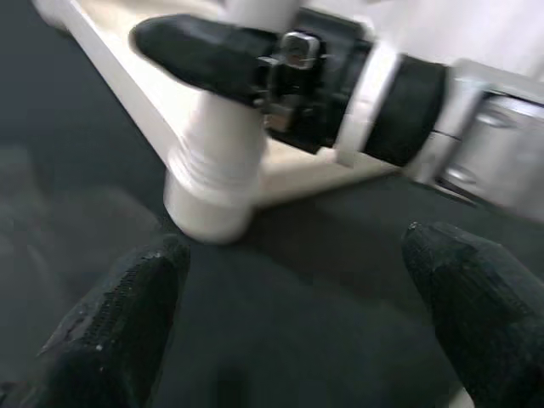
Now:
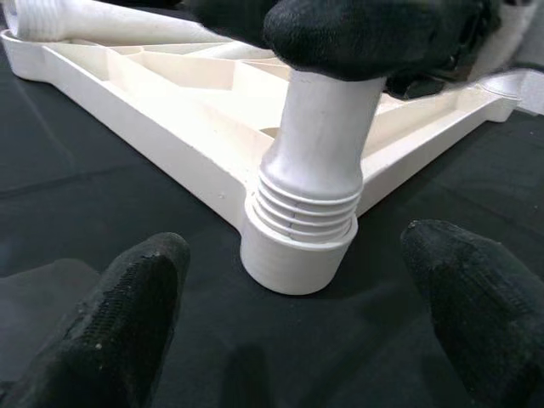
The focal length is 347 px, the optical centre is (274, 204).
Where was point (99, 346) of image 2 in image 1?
on the gripper
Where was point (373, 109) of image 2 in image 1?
moved
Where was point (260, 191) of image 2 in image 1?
moved
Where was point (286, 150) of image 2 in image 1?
moved
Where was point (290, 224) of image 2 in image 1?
moved
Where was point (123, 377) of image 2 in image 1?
on the gripper
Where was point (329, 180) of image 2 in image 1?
moved
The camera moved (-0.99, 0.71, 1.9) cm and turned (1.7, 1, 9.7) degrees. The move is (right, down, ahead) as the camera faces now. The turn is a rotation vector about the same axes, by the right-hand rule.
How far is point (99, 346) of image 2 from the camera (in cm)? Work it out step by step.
In image 1: it moves with the camera, so can't triangulate
Estimated depth ≈ 5.9 cm
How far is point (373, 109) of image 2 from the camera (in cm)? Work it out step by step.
In image 1: it moved, so can't triangulate
Estimated depth ≈ 13.1 cm
